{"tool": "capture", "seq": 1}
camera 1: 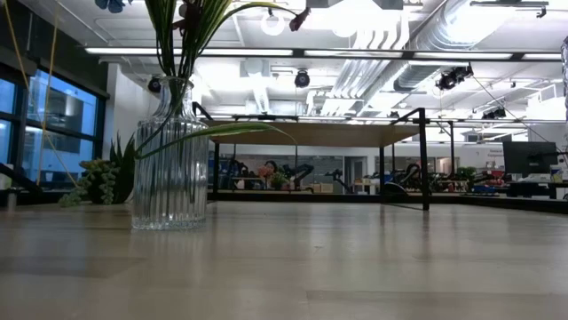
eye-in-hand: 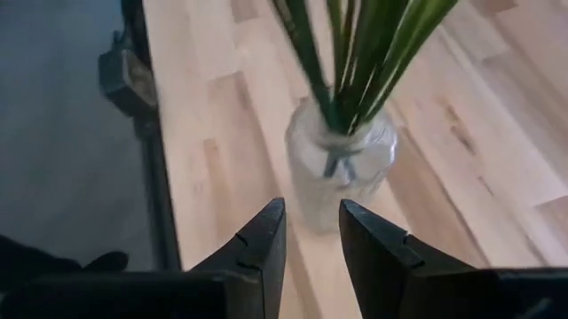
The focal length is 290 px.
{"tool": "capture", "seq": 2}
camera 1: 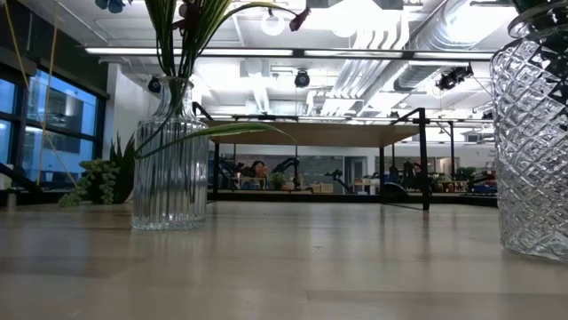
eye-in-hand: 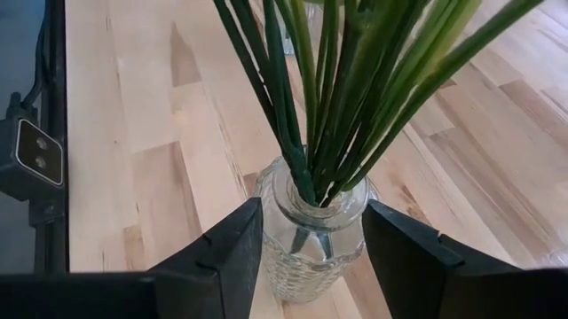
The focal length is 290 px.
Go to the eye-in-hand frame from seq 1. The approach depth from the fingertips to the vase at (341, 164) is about 0.9 in.
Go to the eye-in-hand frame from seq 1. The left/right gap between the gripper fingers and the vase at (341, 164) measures 0.5 in right.
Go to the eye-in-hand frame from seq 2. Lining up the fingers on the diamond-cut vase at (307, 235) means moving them 0.1 in left and 0.4 in down.
